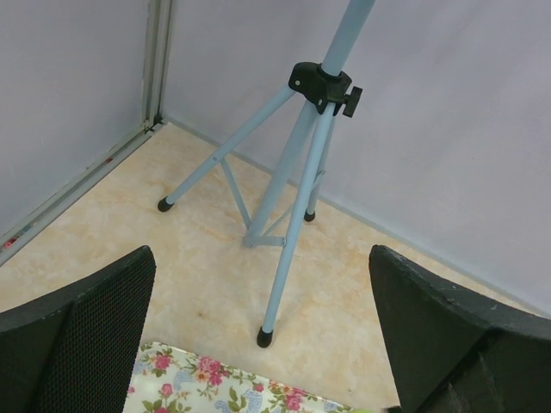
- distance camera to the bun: Bun not found.
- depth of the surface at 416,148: 61.6 centimeters.
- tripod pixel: 306,189
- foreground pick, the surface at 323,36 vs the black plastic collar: The black plastic collar.
